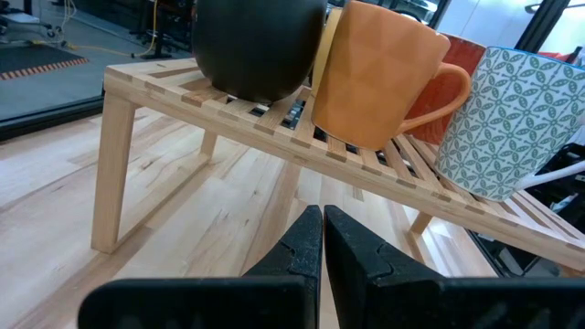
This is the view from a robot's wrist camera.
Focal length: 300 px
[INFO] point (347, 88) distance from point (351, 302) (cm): 19
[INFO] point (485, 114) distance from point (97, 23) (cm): 698
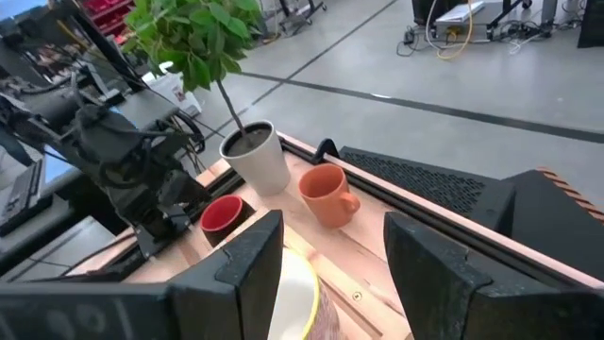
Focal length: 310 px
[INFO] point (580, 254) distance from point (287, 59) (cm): 358
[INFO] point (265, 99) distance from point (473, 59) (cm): 196
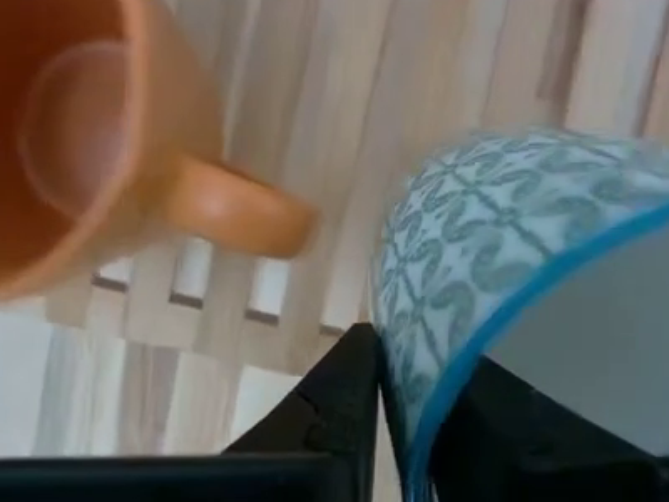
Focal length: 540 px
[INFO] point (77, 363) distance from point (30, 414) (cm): 5
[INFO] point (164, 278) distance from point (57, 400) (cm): 11
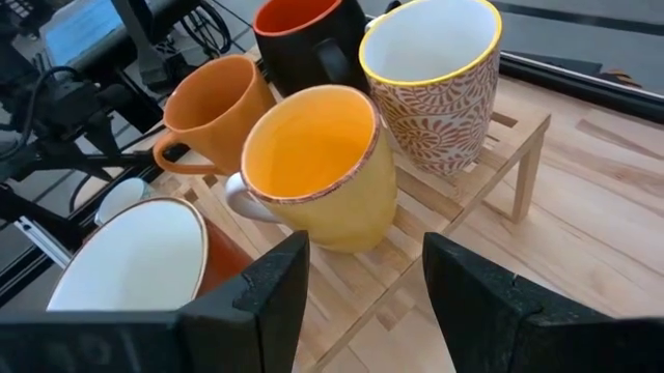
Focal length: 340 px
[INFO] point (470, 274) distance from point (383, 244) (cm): 19
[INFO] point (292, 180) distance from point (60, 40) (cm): 113
